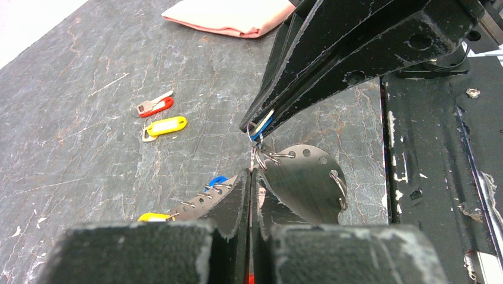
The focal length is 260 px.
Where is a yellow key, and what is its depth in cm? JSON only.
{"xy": [168, 125], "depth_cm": 30.5}
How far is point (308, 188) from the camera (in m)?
0.149
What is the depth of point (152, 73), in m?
0.393
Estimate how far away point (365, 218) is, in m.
0.204
